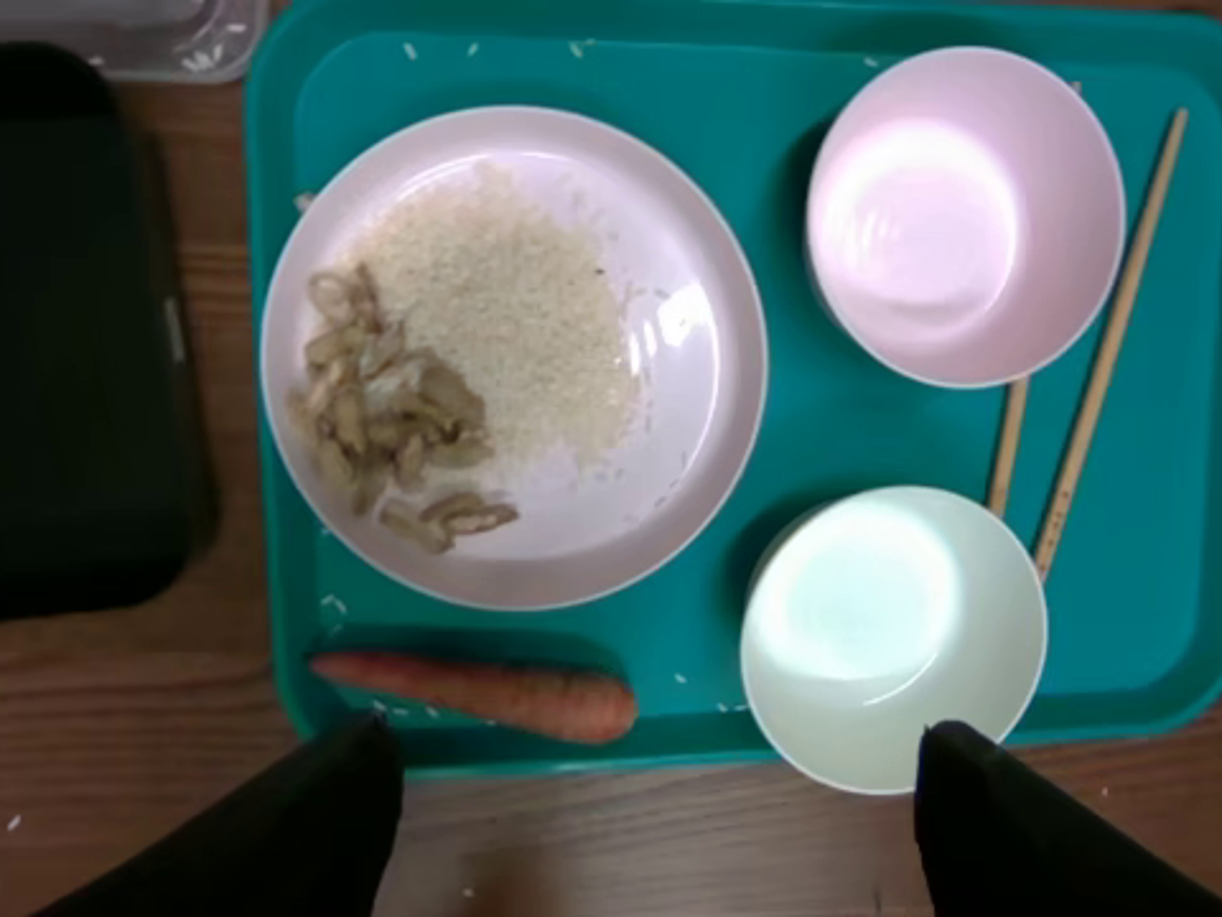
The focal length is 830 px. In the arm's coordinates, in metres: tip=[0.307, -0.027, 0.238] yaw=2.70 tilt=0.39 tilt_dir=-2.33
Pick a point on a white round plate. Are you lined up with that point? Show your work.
White round plate: pixel (612, 518)
Going straight down, the gripper lands at: (585, 492)
Gap right in the image ≈ 0.011 m
Gap up in the image ≈ -0.011 m
Image right, in the arm's axes = (cos(yaw), sin(yaw)) = (cos(2.70), sin(2.70)) = (-0.904, 0.427)
Image up, in the arm's axes = (-sin(yaw), cos(yaw)) = (-0.427, -0.904)
Move = gap right * image right + gap up * image up = 0.011 * (-0.904, 0.427) + (-0.011) * (-0.427, -0.904) = (-0.005, 0.015) m
Goal = tip + move = (0.307, -0.027) + (-0.005, 0.015) = (0.302, -0.012) m
Distance to move = sqrt((-0.005)^2 + 0.015^2) = 0.016 m
Lined up (within 0.02 m)? 0.016 < 0.02, so yes
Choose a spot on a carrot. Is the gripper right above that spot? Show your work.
Carrot: pixel (561, 704)
Going straight down, the gripper lands at: (585, 492)
Gap right in the image ≈ -0.010 m
Gap up in the image ≈ -0.080 m
Image right, in the arm's axes = (cos(yaw), sin(yaw)) = (cos(2.70), sin(2.70)) = (-0.904, 0.427)
Image up, in the arm's axes = (-sin(yaw), cos(yaw)) = (-0.427, -0.904)
Move = gap right * image right + gap up * image up = -0.010 * (-0.904, 0.427) + (-0.080) * (-0.427, -0.904) = (0.043, 0.068) m
Goal = tip + move = (0.307, -0.027) + (0.043, 0.068) = (0.350, 0.041) m
Distance to move = sqrt(0.043^2 + 0.068^2) = 0.080 m
Lined up (within 0.02 m)? 0.080 >= 0.02, so no
